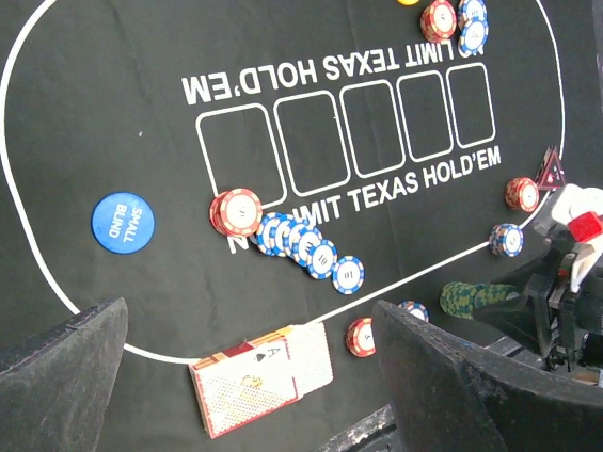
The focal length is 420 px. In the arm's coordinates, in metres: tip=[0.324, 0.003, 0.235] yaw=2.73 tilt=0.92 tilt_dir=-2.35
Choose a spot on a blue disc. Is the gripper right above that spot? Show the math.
Blue disc: at (123, 223)
Where the gripper would land: (135, 271)
Gap right in the image ≈ -0.011 m
Gap up in the image ≈ 0.040 m
Image right, in the arm's axes = (cos(yaw), sin(yaw)) = (cos(2.73), sin(2.73)) = (-0.916, 0.400)
Image up, in the arm's axes = (-sin(yaw), cos(yaw)) = (-0.400, -0.916)
Move = gap right × image right + gap up × image up = -0.011 × (-0.916, 0.400) + 0.040 × (-0.400, -0.916) = (-0.006, -0.041) m
Goal = tip + move = (0.324, 0.003) + (-0.006, -0.041) = (0.318, -0.038) m
Distance to move = √((-0.006)² + (-0.041)²) = 0.041 m
Lined up (within 0.02 m)? 0.041 ≥ 0.02, so no
